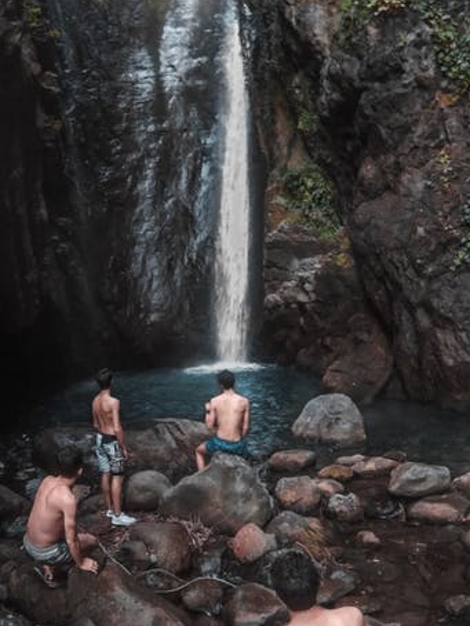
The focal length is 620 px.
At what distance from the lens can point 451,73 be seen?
42.8 ft

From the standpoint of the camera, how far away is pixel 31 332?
1537 centimetres

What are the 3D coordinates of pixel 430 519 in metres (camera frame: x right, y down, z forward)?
(2.54, 2.68, 8.23)

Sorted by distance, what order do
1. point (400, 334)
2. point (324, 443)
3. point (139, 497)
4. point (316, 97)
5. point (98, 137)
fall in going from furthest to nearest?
1. point (98, 137)
2. point (316, 97)
3. point (400, 334)
4. point (324, 443)
5. point (139, 497)

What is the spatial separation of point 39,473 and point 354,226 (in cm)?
870

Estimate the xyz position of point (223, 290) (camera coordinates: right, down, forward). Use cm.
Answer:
(-33, -68, 1840)

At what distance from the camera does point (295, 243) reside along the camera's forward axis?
53.1 feet

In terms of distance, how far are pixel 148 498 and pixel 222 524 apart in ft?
4.20

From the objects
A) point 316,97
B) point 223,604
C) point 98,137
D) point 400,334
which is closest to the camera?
point 223,604

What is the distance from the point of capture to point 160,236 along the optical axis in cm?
1877

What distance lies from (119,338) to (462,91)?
35.6 ft

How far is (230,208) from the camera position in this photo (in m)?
19.2

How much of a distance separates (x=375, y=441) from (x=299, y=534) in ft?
13.7

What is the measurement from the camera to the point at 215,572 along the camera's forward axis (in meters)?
7.06

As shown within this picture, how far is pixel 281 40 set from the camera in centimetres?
1758

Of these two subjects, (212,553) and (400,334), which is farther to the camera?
(400,334)

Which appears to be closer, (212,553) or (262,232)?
(212,553)

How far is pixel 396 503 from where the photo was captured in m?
8.80

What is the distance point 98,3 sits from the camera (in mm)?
21380

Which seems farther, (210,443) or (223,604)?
(210,443)

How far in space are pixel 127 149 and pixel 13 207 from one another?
21.2ft

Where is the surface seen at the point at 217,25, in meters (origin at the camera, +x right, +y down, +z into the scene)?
(-0.63, -10.01, 21.60)

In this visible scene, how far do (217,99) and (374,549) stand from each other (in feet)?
53.3
